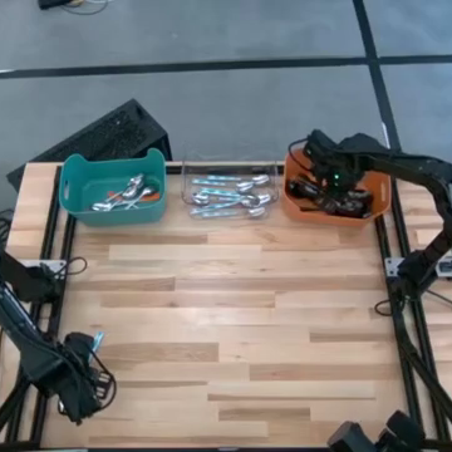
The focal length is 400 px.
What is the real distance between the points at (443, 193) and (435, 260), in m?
0.20
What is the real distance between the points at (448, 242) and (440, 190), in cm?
13.2
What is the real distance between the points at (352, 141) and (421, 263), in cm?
31.1
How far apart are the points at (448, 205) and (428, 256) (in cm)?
19.1
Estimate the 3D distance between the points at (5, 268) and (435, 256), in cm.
86.3
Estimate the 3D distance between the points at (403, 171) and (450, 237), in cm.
15.8
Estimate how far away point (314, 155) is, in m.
0.92
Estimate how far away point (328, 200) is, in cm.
98.9
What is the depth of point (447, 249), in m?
0.79
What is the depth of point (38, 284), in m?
0.89
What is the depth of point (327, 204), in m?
0.99
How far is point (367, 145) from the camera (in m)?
0.81
